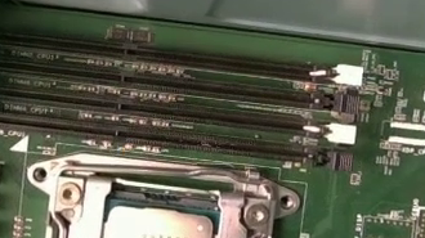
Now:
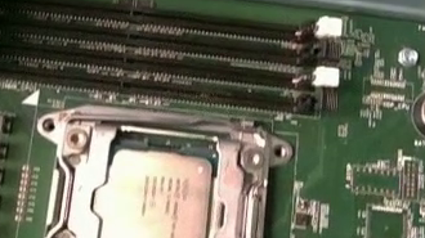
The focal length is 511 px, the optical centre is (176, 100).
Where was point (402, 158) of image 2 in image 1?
[417, 208]
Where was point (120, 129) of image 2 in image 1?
[115, 182]
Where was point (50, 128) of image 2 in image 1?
[42, 177]
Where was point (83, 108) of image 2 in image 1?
[75, 157]
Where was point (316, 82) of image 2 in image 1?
[330, 137]
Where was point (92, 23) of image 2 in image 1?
[82, 62]
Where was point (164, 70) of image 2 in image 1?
[162, 116]
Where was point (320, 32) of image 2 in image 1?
[337, 80]
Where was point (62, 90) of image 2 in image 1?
[52, 135]
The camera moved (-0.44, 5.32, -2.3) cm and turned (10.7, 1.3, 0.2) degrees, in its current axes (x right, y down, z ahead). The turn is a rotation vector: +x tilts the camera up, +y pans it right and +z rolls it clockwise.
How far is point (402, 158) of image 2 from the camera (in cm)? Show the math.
Match in image 1: (417, 208)
Lens distortion: small
With the camera's turn undone = (417, 208) rotated by (-10.7, -1.3, -0.2) degrees = (417, 310)
Disparity in y = 310 - 158 = 152 px
Pixels from centre = 310 - 100 = 210 px
Depth = (focal length · move down - pixels from centre · move ahead) / disparity = (511 · 5.32 - 210 · (-2.3)) / 152 = (2718.52 - (-483)) / 152 = 3201.52 / 152 = 21.1 cm
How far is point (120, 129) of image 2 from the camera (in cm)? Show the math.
Match in image 1: (115, 182)
Lens distortion: small
With the camera's turn undone = (115, 182) rotated by (-10.7, -1.3, -0.2) degrees = (100, 285)
Disparity in y = 285 - 129 = 156 px
Pixels from centre = 285 - 100 = 185 px
Depth = (focal length · move down - pixels from centre · move ahead) / disparity = (511 · 5.32 - 185 · (-2.3)) / 156 = (2718.52 - (-425.5)) / 156 = 3144.02 / 156 = 20.2 cm
